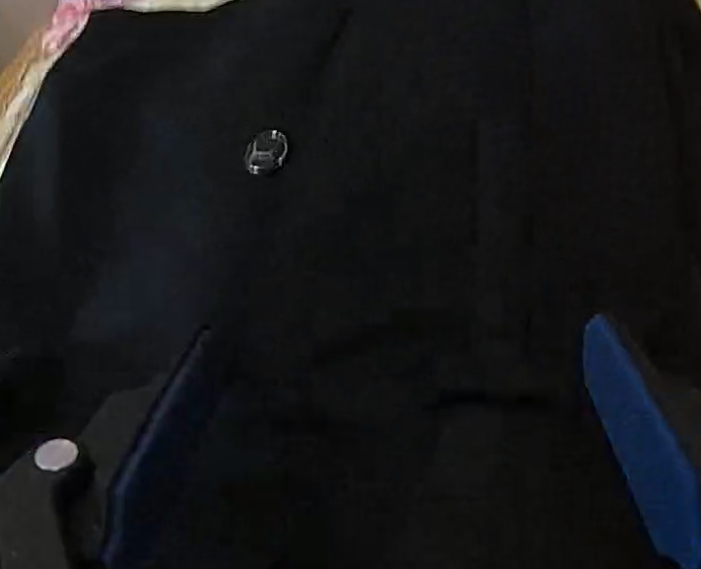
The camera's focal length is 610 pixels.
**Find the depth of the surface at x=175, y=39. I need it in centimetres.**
Approximately 25.2 centimetres.

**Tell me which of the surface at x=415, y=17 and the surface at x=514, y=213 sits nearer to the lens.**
The surface at x=514, y=213.

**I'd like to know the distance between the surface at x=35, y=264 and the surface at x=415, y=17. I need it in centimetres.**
Approximately 18.1 centimetres.

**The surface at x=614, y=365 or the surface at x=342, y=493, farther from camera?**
The surface at x=342, y=493.

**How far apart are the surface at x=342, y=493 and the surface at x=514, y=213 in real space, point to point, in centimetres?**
Approximately 7.2 centimetres.

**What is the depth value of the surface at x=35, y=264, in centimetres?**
Approximately 23.1 centimetres.

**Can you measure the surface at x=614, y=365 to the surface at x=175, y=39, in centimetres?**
Approximately 23.6 centimetres.

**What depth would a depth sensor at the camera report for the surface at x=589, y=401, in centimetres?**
Approximately 10.8 centimetres.

